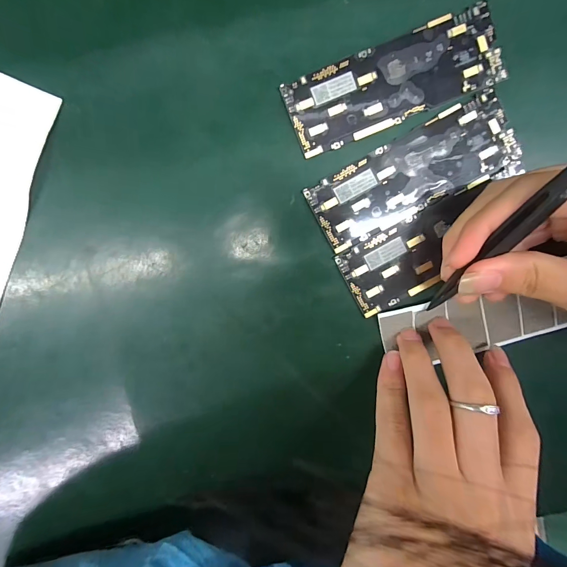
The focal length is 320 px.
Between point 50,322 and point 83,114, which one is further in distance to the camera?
point 50,322

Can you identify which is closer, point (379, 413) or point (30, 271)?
point (379, 413)

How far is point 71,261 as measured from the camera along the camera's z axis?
7.80 inches

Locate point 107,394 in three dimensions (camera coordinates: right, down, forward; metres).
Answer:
(-0.117, 0.074, 0.219)

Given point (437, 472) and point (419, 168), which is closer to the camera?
point (437, 472)

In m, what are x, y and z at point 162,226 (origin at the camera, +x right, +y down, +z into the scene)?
(-0.076, -0.036, 0.198)

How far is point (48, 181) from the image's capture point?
7.33 inches

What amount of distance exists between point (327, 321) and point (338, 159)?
100 millimetres

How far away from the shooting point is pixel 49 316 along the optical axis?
20.4cm

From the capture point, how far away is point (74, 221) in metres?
0.193

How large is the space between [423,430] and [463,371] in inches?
1.39

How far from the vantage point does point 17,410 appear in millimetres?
219

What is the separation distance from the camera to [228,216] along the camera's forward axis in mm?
197

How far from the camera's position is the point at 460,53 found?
0.175 m

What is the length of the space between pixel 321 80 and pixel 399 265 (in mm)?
118

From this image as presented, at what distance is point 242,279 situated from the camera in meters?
0.201

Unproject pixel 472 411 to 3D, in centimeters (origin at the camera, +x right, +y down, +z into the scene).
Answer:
(9.1, 6.1, 15.7)

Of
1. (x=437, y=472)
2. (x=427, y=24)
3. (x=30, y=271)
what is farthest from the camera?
(x=30, y=271)

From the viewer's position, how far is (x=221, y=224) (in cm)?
19.8

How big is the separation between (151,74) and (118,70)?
1.8 centimetres

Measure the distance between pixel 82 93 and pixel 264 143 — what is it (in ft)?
0.354

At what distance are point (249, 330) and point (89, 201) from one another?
0.125m

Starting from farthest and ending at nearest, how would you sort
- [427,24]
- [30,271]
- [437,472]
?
[30,271]
[427,24]
[437,472]
